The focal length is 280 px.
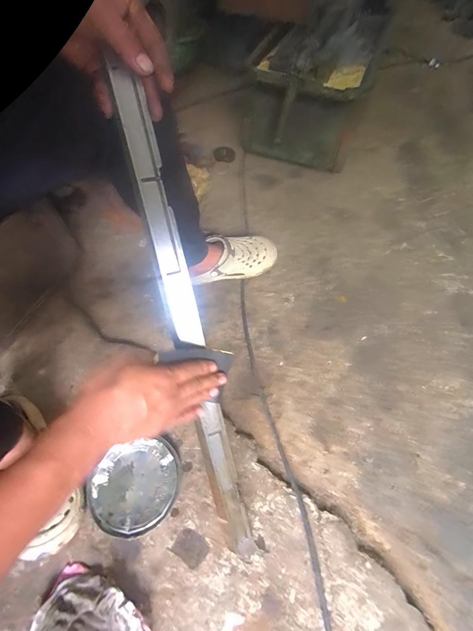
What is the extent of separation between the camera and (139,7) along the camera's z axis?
0.259 m

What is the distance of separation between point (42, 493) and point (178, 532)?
0.349 meters

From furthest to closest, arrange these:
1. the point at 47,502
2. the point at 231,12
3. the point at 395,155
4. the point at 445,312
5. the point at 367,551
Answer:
the point at 231,12 > the point at 395,155 > the point at 445,312 > the point at 367,551 > the point at 47,502

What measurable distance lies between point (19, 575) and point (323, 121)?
1148 millimetres

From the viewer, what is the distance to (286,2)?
106.3 centimetres

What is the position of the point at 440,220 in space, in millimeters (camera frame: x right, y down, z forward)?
(622, -289, 870)

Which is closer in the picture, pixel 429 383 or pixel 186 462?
pixel 186 462

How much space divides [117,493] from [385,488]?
48.1cm

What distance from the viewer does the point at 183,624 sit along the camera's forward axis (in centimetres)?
41.5

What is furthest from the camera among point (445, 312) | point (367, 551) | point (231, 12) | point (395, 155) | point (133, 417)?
point (231, 12)

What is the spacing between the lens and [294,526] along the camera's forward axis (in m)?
0.476

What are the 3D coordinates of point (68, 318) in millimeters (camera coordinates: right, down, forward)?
(-393, 6, 668)

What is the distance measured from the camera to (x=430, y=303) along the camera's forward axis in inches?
28.81

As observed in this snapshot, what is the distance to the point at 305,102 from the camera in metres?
0.785

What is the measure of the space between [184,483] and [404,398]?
481 millimetres

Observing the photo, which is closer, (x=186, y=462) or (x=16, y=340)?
(x=186, y=462)

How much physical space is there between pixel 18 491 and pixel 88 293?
592 mm

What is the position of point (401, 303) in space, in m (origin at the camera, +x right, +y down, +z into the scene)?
(0.427, -0.031, 0.735)

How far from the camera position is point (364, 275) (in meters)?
0.769

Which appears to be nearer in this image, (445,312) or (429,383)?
(429,383)

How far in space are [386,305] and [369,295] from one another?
49 millimetres

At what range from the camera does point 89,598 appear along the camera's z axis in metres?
0.410

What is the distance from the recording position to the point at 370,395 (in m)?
0.612
